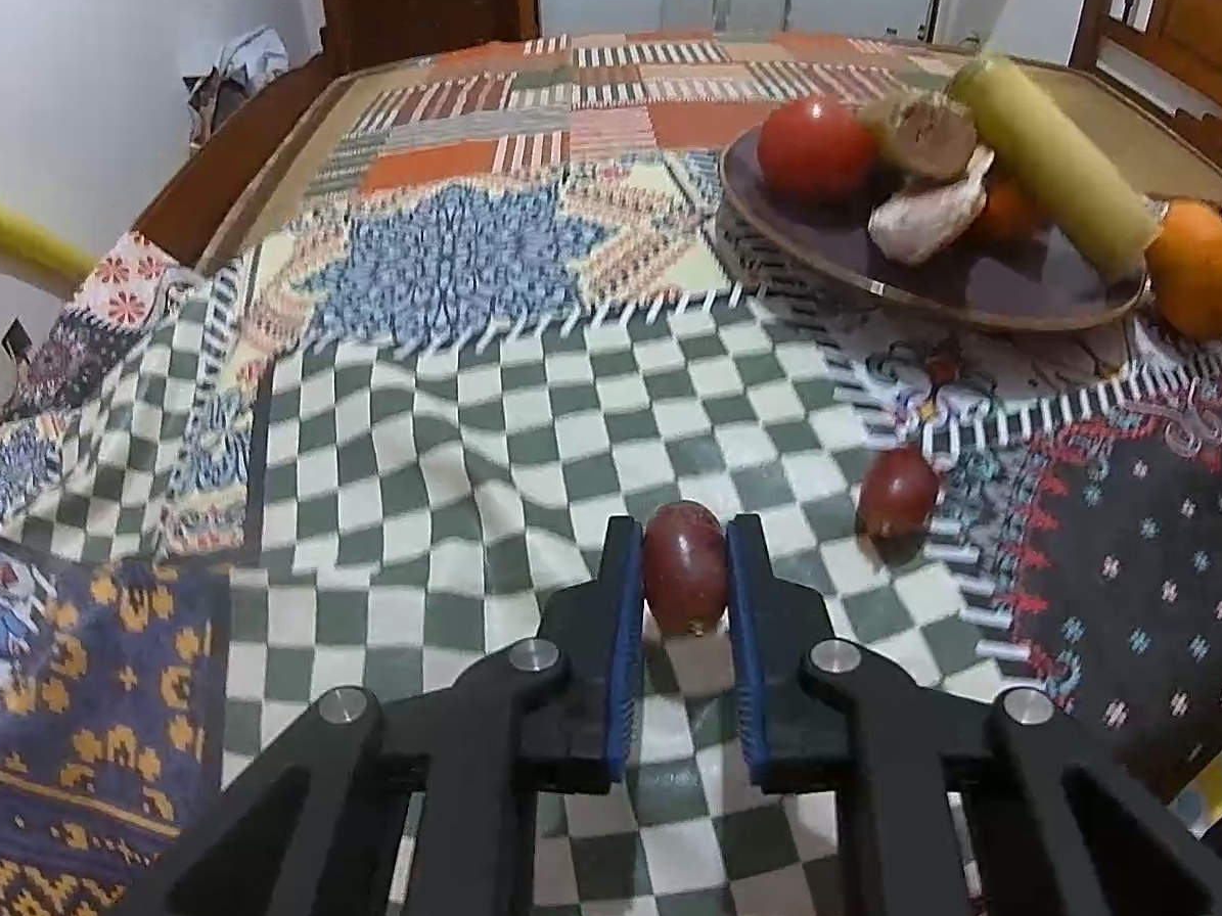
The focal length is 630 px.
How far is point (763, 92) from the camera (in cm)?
92.6
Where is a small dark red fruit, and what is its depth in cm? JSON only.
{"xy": [684, 565], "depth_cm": 11.9}
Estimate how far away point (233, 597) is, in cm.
12.4
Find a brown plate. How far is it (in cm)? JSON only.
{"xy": [983, 288], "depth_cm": 22.1}
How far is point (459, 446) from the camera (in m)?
0.164
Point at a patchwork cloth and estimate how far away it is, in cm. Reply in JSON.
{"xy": [482, 227], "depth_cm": 27.1}
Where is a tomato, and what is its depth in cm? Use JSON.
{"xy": [814, 149], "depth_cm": 23.6}
